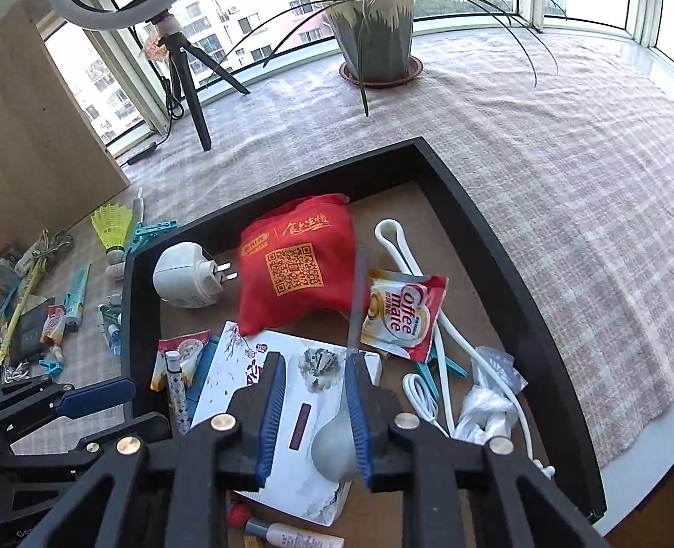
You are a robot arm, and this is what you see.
- distance camera to the spot at pixel [68, 124]: 31.1 cm
- depth to the spot at pixel [378, 426]: 7.8 cm
- deeper object, the spot at pixel [354, 75] vs the spot at pixel [365, 141]: the spot at pixel [354, 75]
- the spot at pixel [461, 133] depth estimate: 33.7 cm
